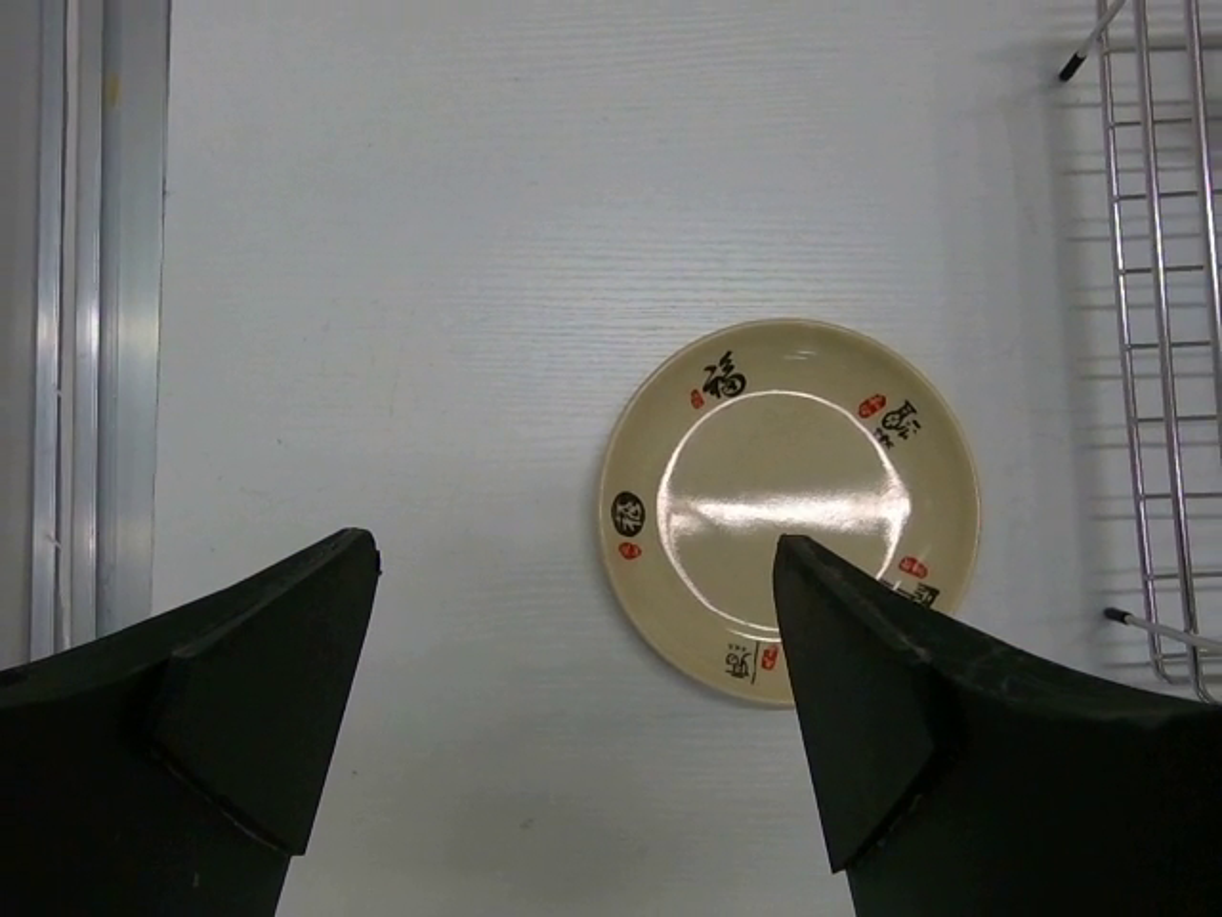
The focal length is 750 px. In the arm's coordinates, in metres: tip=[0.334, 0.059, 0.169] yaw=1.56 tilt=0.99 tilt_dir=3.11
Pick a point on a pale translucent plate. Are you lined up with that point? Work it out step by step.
Pale translucent plate: at (774, 428)
Spot straight below the gripper: (575, 548)
Gap right in the picture ≈ 0.081 m
Gap up in the picture ≈ 0.049 m
Picture right, in the arm's axes = (cos(yaw), sin(yaw)) = (cos(1.56), sin(1.56)) = (0.011, 1.000)
Picture up, in the arm's axes = (-sin(yaw), cos(yaw)) = (-1.000, 0.011)
Move = gap right * picture right + gap up * picture up = 0.081 * (0.011, 1.000) + 0.049 * (-1.000, 0.011) = (-0.048, 0.082) m
Target = tip + move = (0.334, 0.059) + (-0.048, 0.082) = (0.286, 0.141) m
Length of the move = sqrt((-0.048)^2 + 0.082^2) = 0.095 m
Lined up (within 0.02 m)? 0.095 >= 0.02, so no
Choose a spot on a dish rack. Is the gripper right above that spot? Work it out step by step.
Dish rack: at (1156, 56)
Spot straight below the gripper: (575, 548)
Gap right in the picture ≈ 0.253 m
Gap up in the picture ≈ 0.213 m
Picture right, in the arm's axes = (cos(yaw), sin(yaw)) = (cos(1.56), sin(1.56)) = (0.011, 1.000)
Picture up, in the arm's axes = (-sin(yaw), cos(yaw)) = (-1.000, 0.011)
Move = gap right * picture right + gap up * picture up = 0.253 * (0.011, 1.000) + 0.213 * (-1.000, 0.011) = (-0.210, 0.255) m
Target = tip + move = (0.334, 0.059) + (-0.210, 0.255) = (0.124, 0.314) m
Length of the move = sqrt((-0.210)^2 + 0.255^2) = 0.330 m
Lined up (within 0.02 m)? 0.330 >= 0.02, so no
